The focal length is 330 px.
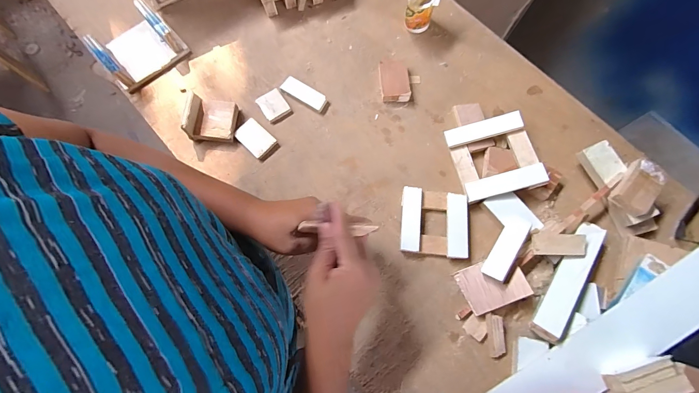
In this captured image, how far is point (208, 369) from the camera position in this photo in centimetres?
22.6

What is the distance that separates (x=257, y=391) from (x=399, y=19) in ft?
1.87

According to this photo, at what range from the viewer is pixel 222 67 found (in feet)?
1.80

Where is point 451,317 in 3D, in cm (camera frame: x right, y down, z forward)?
(13.6, 16.1, 44.1)

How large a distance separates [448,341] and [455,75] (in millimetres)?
404

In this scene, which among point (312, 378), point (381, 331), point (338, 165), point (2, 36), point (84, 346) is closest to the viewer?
point (84, 346)

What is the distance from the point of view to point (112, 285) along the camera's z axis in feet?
0.68

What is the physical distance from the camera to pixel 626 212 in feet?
1.42

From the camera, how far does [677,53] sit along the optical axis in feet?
2.12

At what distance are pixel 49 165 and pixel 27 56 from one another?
174.9cm

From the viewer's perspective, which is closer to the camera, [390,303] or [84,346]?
[84,346]

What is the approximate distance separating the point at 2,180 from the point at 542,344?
53.3 cm

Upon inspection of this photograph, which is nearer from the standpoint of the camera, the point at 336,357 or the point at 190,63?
the point at 336,357

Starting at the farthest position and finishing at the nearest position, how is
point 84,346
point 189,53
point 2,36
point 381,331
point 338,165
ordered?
point 2,36 → point 189,53 → point 338,165 → point 381,331 → point 84,346

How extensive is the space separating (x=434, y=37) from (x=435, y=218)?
0.31m

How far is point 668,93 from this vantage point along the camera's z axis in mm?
702

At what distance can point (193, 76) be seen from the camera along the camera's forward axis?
0.54 m

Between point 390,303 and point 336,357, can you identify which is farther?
point 390,303

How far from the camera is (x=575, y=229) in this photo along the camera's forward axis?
1.460 ft

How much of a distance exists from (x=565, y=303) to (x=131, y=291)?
457 mm

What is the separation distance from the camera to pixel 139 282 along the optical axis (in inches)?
8.74

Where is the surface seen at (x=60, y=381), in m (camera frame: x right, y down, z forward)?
(-0.139, 0.089, 0.159)

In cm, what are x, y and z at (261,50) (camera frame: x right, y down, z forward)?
(-14.9, -24.7, 56.0)
